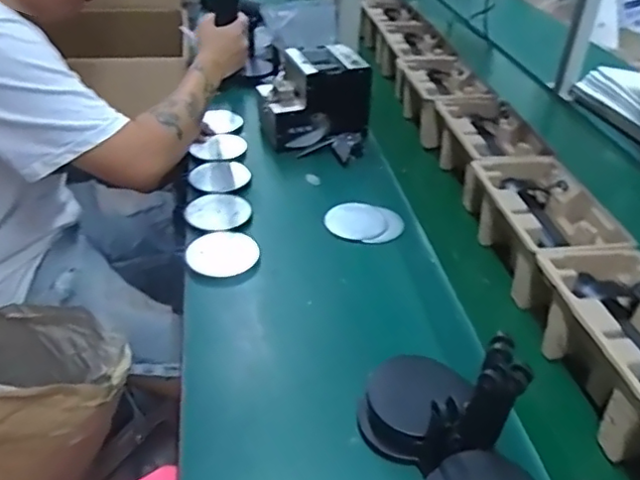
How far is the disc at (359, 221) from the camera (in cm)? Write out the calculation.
Endpoints: (323, 220), (387, 224)
Actual size ≈ 9.9 cm
Size in the image = √((387 - 323)² + (224 - 220)²) = 64 px
Focal length ≈ 580 px
Depth = focal length · actual size / size in the image = 580 · 9.9 / 64 = 89.7 cm
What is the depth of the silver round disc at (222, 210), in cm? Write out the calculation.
Endpoints: (183, 213), (252, 213)
Actual size ≈ 10.3 cm
Size in the image = 252 - 183 = 69 px
Depth = focal length · actual size / size in the image = 580 · 10.3 / 69 = 86.6 cm
